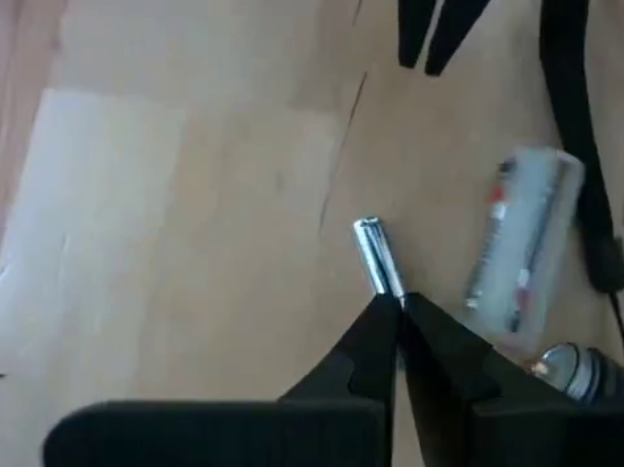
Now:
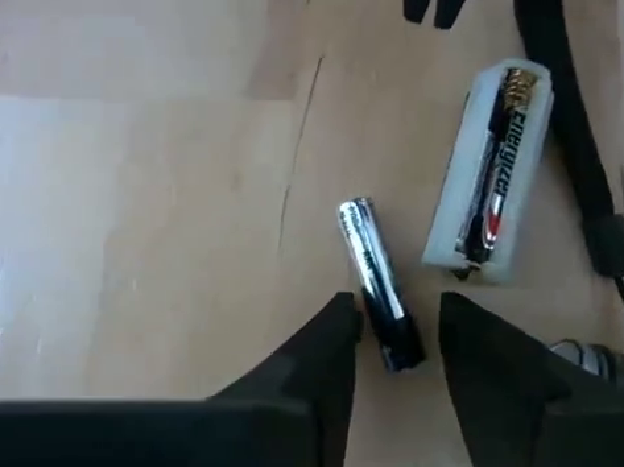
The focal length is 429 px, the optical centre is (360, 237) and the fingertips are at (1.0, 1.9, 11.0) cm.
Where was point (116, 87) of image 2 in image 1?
[174, 92]
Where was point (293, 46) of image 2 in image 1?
[338, 68]
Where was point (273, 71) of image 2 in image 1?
[319, 89]
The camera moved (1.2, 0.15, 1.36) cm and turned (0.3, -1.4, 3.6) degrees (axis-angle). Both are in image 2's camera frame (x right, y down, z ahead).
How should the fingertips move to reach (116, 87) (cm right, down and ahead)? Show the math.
Match in image 1: (174, 92)
Lens distortion: small
With the camera's turn undone = (174, 92) rotated by (-0.3, 1.4, -3.6) degrees = (178, 107)
Shift in x = 178 − 116 = 62 px
Pixels from centre = 178 − 360 = -182 px
Depth = (focal length × move right − pixels from centre × move ahead) ÷ shift = (429 × 1.2 − (-182) × 1.36) ÷ 62 = (514.8 − (-247.52)) ÷ 62 = 762.32 ÷ 62 = 12.3 cm
Right of the camera = (x − centre x) × depth ÷ focal length = (116 − 360) × 12.3 ÷ 429 = -7.0 cm
Down from the camera = (y − centre y) × depth ÷ focal length = (87 − 237) × 12.3 ÷ 429 = -4.3 cm
Offset = (right, down, depth) − fingertips = (-7.0, -4.3, 12.3) − (1.0, 1.9, 11.0) = (-8.0, -6.2, 1.3) cm
Between the fingers? no
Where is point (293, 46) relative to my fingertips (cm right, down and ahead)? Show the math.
Match in image 1: (338, 68)
Lens distortion: small
With the camera's turn undone = (338, 68) rotated by (-0.3, 1.4, -3.6) degrees = (338, 72)
Shift in x = 338 − 293 = 45 px
Pixels from centre = 338 − 360 = -22 px
Depth = (focal length × move right − pixels from centre × move ahead) ÷ shift = (429 × 1.2 − (-22) × 1.36) ÷ 45 = (514.8 − (-29.92)) ÷ 45 = 544.72 ÷ 45 = 12.1 cm
Right of the camera = (x − centre x) × depth ÷ focal length = (293 − 360) × 12.1 ÷ 429 = -1.9 cm
Down from the camera = (y − centre y) × depth ÷ focal length = (46 − 237) × 12.1 ÷ 429 = -5.4 cm
Offset = (right, down, depth) − fingertips = (-1.9, -5.4, 12.1) − (1.0, 1.9, 11.0) = (-2.9, -7.3, 1.1) cm
Between the fingers? no
